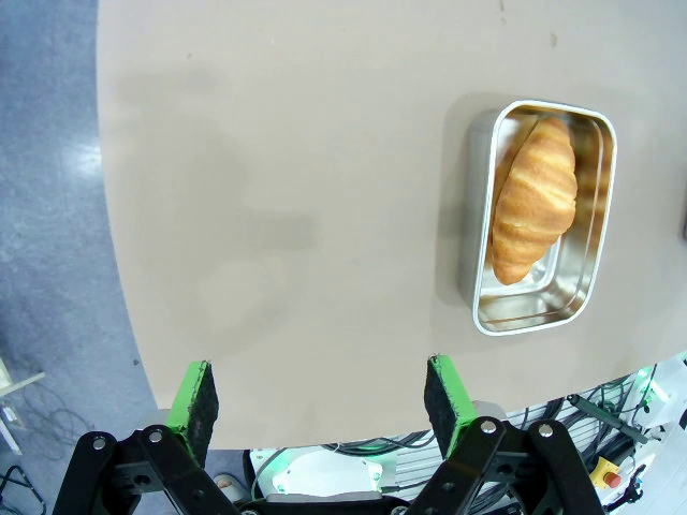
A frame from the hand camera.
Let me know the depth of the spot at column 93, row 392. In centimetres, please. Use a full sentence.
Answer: The spot at column 93, row 392 is at a depth of 131.3cm.
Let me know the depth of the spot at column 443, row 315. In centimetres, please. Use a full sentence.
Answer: The spot at column 443, row 315 is at a depth of 35.4cm.
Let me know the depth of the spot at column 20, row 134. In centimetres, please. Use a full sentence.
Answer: The spot at column 20, row 134 is at a depth of 93.1cm.
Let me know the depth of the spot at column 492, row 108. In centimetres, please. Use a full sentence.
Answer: The spot at column 492, row 108 is at a depth of 28.7cm.
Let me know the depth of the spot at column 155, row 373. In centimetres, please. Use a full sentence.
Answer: The spot at column 155, row 373 is at a depth of 33.2cm.
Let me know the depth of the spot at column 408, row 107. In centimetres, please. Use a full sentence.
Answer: The spot at column 408, row 107 is at a depth of 27.8cm.
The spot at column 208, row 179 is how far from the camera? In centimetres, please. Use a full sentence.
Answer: The camera's distance to the spot at column 208, row 179 comes out to 27.6cm.
